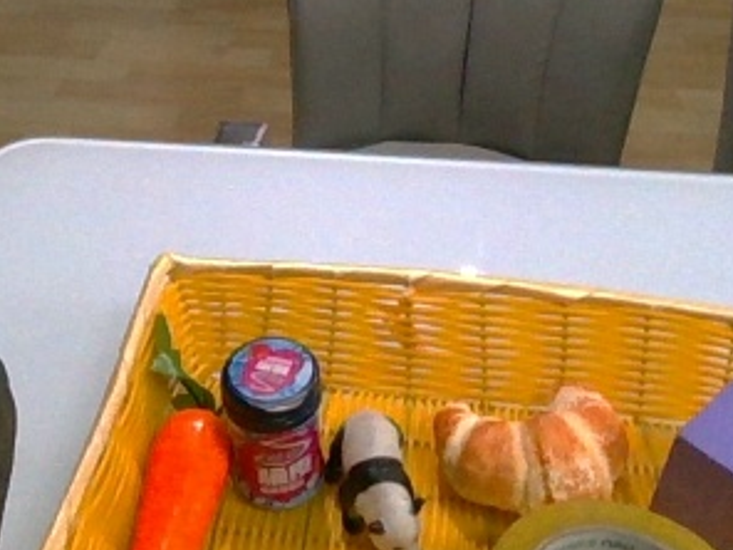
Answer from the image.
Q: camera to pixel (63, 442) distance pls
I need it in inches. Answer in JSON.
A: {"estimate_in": 21.7}
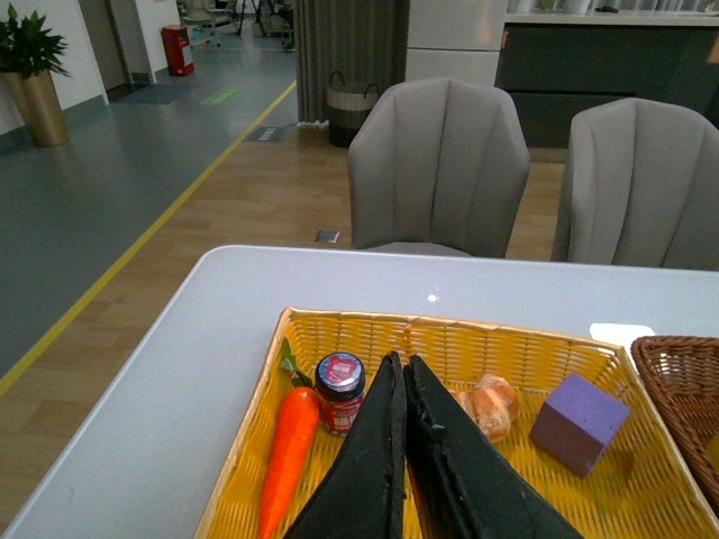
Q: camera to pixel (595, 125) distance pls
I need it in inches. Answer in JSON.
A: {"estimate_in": 36.7}
